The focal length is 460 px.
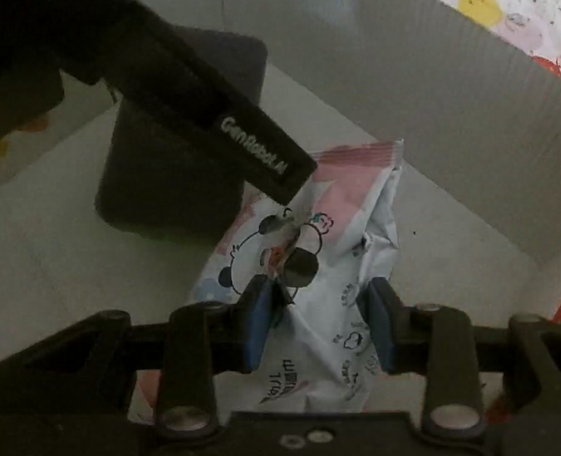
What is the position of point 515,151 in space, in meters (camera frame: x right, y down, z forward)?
(0.108, -0.033, 0.188)

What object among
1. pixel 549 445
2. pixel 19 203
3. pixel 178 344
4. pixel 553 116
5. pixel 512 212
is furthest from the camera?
pixel 19 203

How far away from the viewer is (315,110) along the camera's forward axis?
0.906 ft

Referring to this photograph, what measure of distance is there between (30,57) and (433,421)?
11.1 centimetres

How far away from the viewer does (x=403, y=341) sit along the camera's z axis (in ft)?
0.33

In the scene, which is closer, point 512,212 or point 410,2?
point 410,2

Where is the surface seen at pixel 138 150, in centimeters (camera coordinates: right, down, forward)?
(-6.3, -3.3, 19.4)

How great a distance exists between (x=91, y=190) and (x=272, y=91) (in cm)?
13.0

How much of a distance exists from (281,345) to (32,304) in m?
0.16

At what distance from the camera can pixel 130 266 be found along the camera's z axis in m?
0.23

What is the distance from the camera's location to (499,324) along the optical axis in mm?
208

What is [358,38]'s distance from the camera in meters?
0.22

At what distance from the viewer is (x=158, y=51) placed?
0.10 m

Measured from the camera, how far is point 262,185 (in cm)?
13.9

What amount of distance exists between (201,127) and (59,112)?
7.60 inches

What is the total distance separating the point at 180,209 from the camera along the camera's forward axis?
0.637ft

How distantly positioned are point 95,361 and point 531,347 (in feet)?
0.27

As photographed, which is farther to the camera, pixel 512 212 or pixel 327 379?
pixel 512 212

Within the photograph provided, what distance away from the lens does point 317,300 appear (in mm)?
142

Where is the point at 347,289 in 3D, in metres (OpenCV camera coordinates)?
(0.021, 0.020, 0.146)

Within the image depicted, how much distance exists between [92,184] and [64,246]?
42 millimetres

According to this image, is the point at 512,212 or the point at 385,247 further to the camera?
the point at 512,212

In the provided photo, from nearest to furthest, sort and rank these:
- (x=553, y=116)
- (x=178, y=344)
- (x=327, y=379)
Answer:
1. (x=178, y=344)
2. (x=327, y=379)
3. (x=553, y=116)
